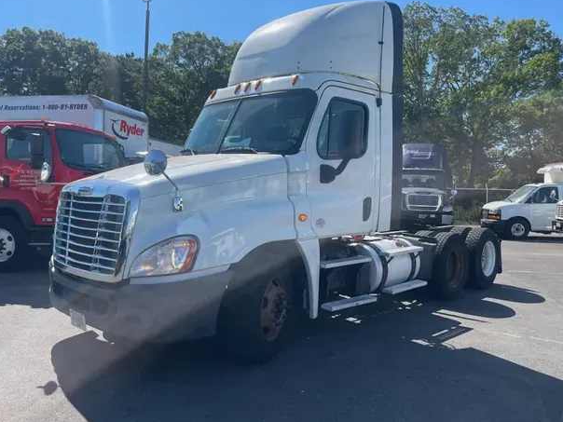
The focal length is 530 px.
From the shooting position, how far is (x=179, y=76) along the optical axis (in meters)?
37.0

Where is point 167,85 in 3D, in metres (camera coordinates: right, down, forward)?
(-8.04, -8.86, 37.39)

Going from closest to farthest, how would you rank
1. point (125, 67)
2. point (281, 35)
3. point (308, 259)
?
point (308, 259), point (281, 35), point (125, 67)

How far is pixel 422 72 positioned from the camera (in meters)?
31.1

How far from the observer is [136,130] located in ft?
47.9

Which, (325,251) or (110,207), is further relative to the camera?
(325,251)

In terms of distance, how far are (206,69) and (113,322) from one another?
34475 mm

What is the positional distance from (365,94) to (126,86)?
40.6m

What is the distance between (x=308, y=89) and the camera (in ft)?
18.8

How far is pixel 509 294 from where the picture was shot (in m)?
9.05

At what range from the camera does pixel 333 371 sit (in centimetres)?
514

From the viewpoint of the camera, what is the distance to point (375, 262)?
21.3 ft

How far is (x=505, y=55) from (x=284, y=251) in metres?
29.4

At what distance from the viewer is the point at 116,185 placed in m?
4.59

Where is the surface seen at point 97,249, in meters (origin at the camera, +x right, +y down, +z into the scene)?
(-1.59, 0.33, 4.60)

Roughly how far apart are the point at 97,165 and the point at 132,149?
4815mm

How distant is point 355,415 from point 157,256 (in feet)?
6.64

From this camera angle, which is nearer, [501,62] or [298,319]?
[298,319]

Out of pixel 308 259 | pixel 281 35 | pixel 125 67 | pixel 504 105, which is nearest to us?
pixel 308 259

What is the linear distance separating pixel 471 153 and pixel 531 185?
13.4 metres

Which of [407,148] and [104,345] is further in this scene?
[407,148]

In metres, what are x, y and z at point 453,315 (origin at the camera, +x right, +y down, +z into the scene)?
(2.42, 1.47, 7.50)

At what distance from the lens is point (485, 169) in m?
36.7
